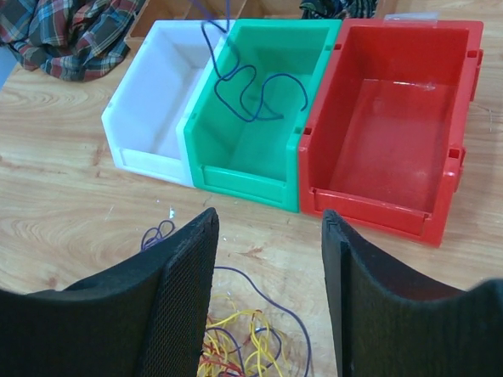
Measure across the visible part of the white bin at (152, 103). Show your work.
Real size: about 18.6 cm
Opposite edges: (142, 174), (171, 20)
Size in the image = sqrt((171 - 142)^2 + (174 - 20)^2) = 157 px
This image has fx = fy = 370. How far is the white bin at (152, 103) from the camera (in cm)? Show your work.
Distance from the camera = focal length * real size / size in the image = 370 * 18.6 / 157 = 43.8 cm
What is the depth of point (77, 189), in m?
0.486
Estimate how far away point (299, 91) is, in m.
0.424
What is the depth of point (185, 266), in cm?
9.7
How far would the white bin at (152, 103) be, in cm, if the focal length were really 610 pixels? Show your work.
Distance from the camera = focal length * real size / size in the image = 610 * 18.6 / 157 = 72.3 cm
